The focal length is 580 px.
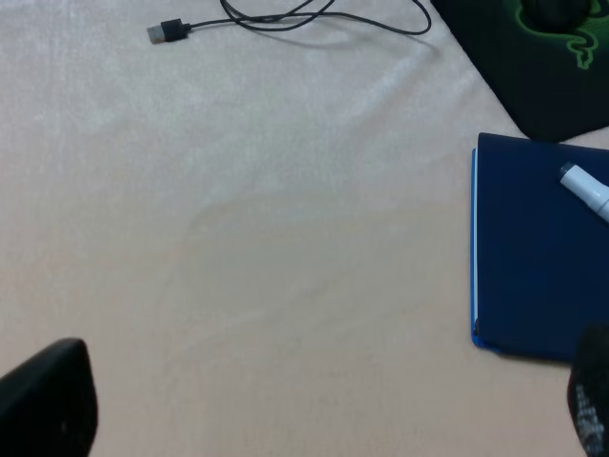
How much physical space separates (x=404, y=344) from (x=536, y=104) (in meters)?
0.231

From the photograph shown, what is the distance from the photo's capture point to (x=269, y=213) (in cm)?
40.6

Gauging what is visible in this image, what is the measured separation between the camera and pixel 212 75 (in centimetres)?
47.1

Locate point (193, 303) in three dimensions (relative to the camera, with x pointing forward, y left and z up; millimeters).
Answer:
(371, 70, -50)

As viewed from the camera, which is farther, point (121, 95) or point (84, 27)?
point (84, 27)

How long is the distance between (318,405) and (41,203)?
23.6cm

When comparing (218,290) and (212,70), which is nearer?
(218,290)

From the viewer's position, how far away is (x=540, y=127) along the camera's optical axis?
0.448m

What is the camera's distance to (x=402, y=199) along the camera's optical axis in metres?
0.413

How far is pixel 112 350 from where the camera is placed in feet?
1.163

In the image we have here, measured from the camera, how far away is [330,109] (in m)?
0.456

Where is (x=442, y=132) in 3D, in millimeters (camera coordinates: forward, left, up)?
(445, -106, 71)

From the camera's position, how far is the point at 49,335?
359 mm

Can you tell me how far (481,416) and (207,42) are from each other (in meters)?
0.357

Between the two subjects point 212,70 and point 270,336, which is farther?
point 212,70

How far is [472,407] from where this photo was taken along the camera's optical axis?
1.114 ft

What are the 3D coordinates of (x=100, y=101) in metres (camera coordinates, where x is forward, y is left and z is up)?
(0.455, 0.159, 0.096)

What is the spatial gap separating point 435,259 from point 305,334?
0.334 feet

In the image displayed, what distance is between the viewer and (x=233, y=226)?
40.0 cm

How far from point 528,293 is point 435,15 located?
0.272 m

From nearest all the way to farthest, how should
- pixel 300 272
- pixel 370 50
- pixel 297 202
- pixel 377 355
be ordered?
pixel 377 355 → pixel 300 272 → pixel 297 202 → pixel 370 50

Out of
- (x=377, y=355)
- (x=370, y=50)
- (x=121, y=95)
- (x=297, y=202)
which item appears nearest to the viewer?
(x=377, y=355)

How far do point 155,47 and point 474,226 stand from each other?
0.297 meters
